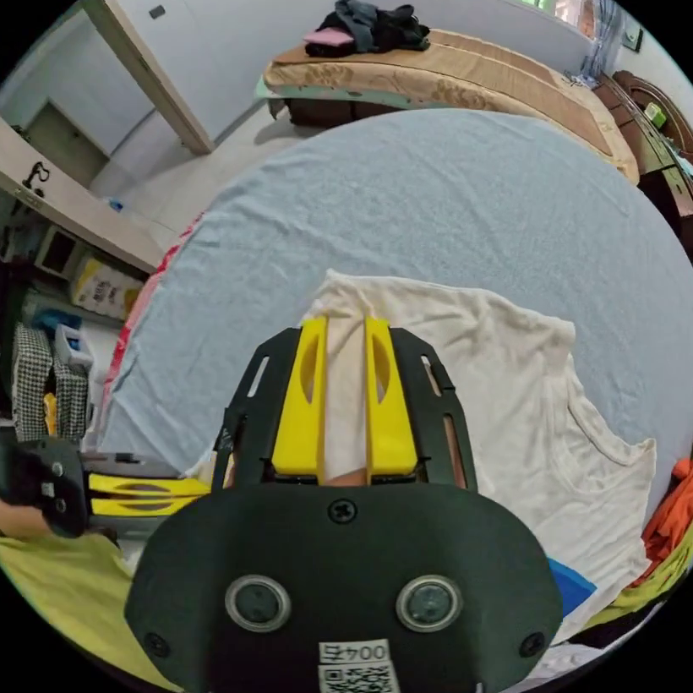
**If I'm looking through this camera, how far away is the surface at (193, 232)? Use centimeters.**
It's 19.7 centimeters away.

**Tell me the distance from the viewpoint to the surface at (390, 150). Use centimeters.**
It's roughly 17.9 centimeters from the lens.

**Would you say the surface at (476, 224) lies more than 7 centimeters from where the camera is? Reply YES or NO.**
YES.

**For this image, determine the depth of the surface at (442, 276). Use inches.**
Looks like 6.0 inches.

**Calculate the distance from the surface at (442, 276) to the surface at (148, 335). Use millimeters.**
Roughly 271 millimeters.

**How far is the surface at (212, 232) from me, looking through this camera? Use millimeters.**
Its depth is about 192 millimeters.

